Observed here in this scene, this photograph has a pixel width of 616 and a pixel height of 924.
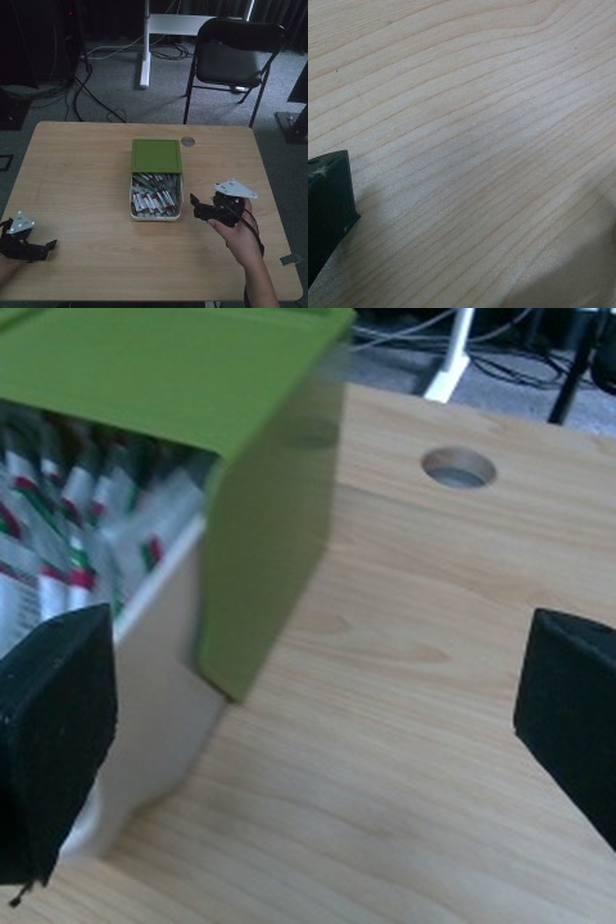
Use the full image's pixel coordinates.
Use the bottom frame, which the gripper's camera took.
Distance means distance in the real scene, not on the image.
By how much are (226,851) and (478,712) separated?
12.6 centimetres

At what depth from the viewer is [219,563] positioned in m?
0.17

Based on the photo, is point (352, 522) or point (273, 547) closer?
point (273, 547)

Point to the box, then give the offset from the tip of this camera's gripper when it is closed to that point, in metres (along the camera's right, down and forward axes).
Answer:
(155, 681), offset (-0.045, 0.013, 0.050)

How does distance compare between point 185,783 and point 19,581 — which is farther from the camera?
point 185,783

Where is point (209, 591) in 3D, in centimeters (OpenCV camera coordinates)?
(-3.0, -0.7, 16.8)

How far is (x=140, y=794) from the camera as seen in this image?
0.19 m

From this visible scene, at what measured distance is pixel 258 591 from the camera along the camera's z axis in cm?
21.7

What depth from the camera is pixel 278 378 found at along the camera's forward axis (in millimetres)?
188

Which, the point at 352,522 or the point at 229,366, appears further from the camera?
the point at 352,522

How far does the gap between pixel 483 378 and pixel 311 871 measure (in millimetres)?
1800

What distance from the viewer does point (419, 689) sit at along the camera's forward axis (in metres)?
0.27

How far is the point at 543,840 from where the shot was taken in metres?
0.22

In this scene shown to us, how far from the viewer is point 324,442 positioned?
0.801ft

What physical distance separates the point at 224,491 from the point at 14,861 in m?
0.11

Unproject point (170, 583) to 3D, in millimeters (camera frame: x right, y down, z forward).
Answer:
(-37, -9, 146)

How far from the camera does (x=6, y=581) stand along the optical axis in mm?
168

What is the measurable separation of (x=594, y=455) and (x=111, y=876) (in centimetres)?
39.9
